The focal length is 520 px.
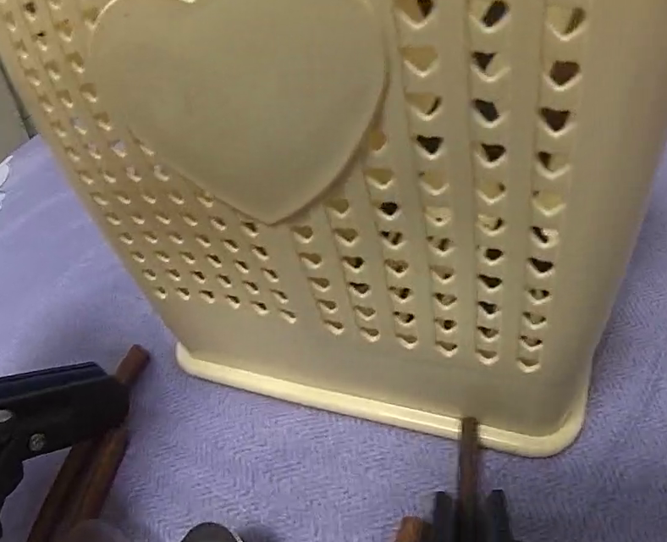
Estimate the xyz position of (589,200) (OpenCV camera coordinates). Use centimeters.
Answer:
(3.6, -1.1, 6.8)

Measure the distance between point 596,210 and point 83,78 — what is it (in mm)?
96

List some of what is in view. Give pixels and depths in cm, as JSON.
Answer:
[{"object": "dark chopstick", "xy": [465, 456], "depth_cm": 12.2}]

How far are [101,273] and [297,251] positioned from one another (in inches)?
6.29

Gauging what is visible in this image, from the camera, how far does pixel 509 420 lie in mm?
121

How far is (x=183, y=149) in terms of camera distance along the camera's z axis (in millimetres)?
94

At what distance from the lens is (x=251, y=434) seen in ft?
0.49

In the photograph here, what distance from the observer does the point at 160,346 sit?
0.18m

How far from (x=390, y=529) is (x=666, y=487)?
0.07 metres

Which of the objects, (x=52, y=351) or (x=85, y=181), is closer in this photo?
(x=85, y=181)

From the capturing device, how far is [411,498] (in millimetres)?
123

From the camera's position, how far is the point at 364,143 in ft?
0.26

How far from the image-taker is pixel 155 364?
179mm

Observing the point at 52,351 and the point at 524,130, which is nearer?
the point at 524,130

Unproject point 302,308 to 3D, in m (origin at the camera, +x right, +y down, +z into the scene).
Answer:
(-0.007, 0.008, 0.120)

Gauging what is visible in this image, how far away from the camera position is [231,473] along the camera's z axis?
0.14 m

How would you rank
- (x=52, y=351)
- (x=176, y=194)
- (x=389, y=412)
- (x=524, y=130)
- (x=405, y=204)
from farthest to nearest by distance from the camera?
(x=52, y=351)
(x=389, y=412)
(x=176, y=194)
(x=405, y=204)
(x=524, y=130)

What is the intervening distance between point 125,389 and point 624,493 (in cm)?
15.5
